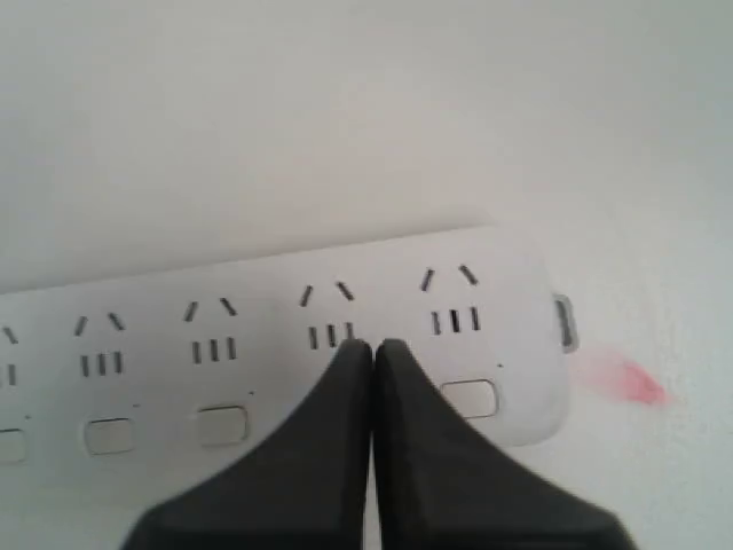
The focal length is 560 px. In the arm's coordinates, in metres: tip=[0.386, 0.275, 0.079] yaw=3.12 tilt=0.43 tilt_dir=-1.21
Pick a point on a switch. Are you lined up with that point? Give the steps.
Switch: at (222, 426)
Spot straight below the gripper: (405, 351)
Offset right in the image ≈ -0.059 m
Offset up in the image ≈ -0.024 m
Image right, in the arm's axes = (cos(yaw), sin(yaw)) = (cos(3.12), sin(3.12)) = (-1.000, 0.022)
Image up, in the arm's axes = (-sin(yaw), cos(yaw)) = (-0.022, -1.000)
Move = offset right × image right + offset up × image up = -0.059 × (-1.000, 0.022) + (-0.024) × (-0.022, -1.000) = (0.060, 0.023) m
Target = tip + move = (0.386, 0.275) + (0.060, 0.023) = (0.446, 0.298) m
Distance to move = √(0.060² + 0.023²) = 0.064 m
Lined up (within 0.02 m)? 0.064 ≥ 0.02, so no
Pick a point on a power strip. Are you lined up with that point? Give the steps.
Power strip: at (143, 383)
Spot straight below the gripper: (405, 351)
Offset right in the image ≈ -0.090 m
Offset up in the image ≈ -0.011 m
Image right, in the arm's axes = (cos(yaw), sin(yaw)) = (cos(3.12), sin(3.12)) = (-1.000, 0.022)
Image up, in the arm's axes = (-sin(yaw), cos(yaw)) = (-0.022, -1.000)
Move = offset right × image right + offset up × image up = -0.090 × (-1.000, 0.022) + (-0.011) × (-0.022, -1.000) = (0.090, 0.009) m
Target = tip + move = (0.386, 0.275) + (0.090, 0.009) = (0.476, 0.284) m
Distance to move = √(0.090² + 0.009²) = 0.090 m
Lined up (within 0.02 m)? 0.090 ≥ 0.02, so no
